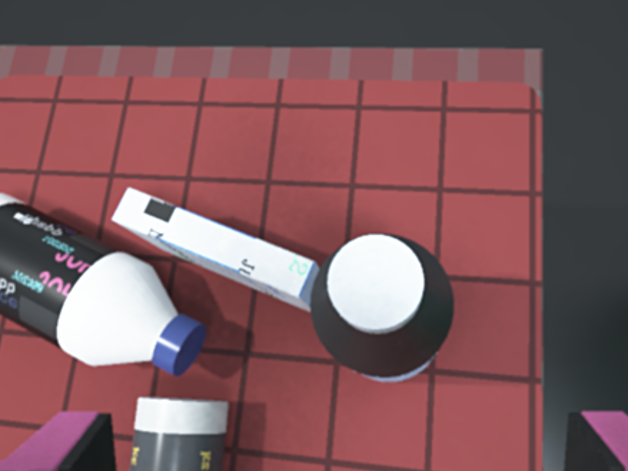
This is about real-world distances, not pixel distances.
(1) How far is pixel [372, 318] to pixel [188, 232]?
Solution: Approx. 5 inches.
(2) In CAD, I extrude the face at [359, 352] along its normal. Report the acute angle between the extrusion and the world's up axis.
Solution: Approx. 63°.
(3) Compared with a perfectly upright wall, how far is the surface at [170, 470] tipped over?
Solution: Approx. 76°.
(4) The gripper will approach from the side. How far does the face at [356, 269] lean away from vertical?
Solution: Approx. 90°.
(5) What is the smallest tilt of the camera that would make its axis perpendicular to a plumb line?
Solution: Approx. 73°.
